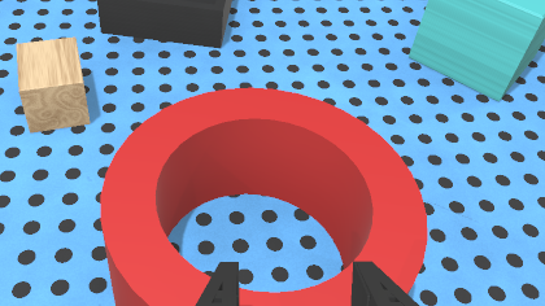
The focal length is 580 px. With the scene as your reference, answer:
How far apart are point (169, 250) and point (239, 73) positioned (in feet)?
0.519

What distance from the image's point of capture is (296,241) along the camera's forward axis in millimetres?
249

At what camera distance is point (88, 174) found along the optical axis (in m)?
0.260

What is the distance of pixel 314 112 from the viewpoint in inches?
9.24

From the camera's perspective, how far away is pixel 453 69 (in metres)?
0.332

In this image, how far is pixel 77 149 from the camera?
0.884 ft

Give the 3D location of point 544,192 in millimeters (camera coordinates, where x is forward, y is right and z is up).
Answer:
(285, 129, -19)

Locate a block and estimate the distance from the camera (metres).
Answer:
[51, 84], 0.257 metres

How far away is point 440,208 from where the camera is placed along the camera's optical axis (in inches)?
10.68

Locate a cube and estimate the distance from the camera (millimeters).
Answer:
[489,17], 303 millimeters

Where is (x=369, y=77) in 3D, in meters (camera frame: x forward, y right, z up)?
(0.331, 0.055, 0.043)

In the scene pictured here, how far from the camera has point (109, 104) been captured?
29.3 cm

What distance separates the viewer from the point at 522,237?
0.265 m
